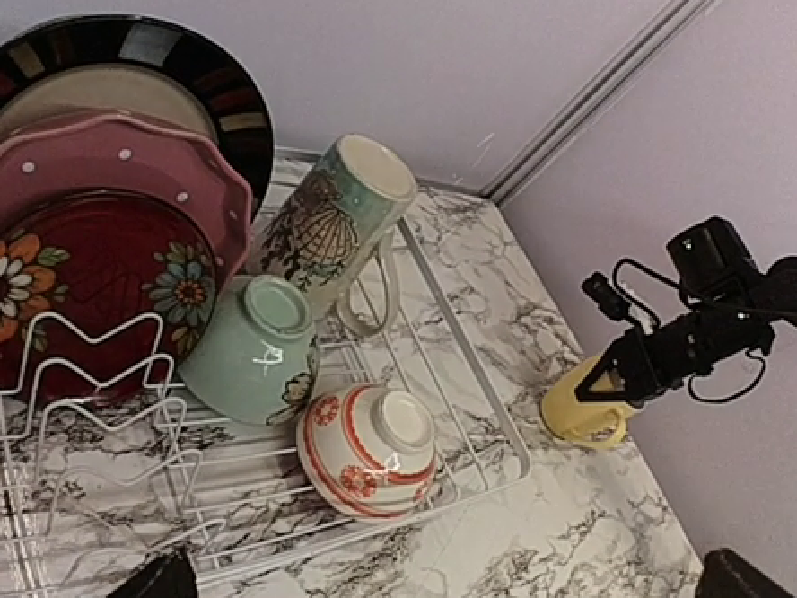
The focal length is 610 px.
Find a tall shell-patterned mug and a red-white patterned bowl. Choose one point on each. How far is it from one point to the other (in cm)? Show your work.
Tall shell-patterned mug: at (324, 218), depth ≈ 44.4 cm
Red-white patterned bowl: at (370, 449), depth ≈ 39.6 cm
Difference in the image plane ≈ 16.5 cm
Depth difference = 44.4 − 39.6 = 4.8 cm
Total distance = √(difference in the image plane² + depth difference²) = √(16.5² + 4.8²) = 17.2 cm
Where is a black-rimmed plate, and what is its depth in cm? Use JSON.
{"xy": [221, 69], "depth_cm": 30.4}
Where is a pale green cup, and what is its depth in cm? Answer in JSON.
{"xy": [255, 358], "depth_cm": 38.5}
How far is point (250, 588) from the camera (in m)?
0.35
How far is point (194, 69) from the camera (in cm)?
29.9
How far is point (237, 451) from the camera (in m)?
0.41
